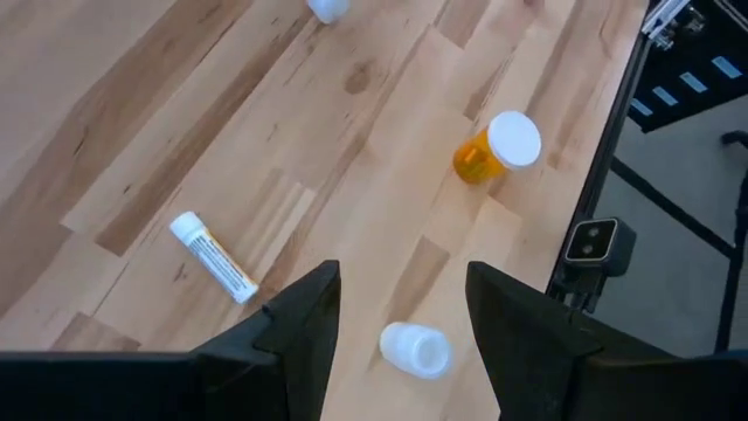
Query: To tow the small white bottle at (191, 232) closer to the centre of the photo, which side of it should the rope be tied to, left or right?
Result: Right.
Query: Suppose the arm on whichever side of the frame is closer handles the orange vial. Is that the left-side arm?
Result: No.
Query: From the viewpoint of someone looking back toward the camera, is the small white bottle at (191, 232) right of the orange vial?
Result: Yes.
Query: If fog creeps into the image from the top edge, which of the small white bottle at (191, 232) or the orange vial is swallowed first?
Result: The orange vial.
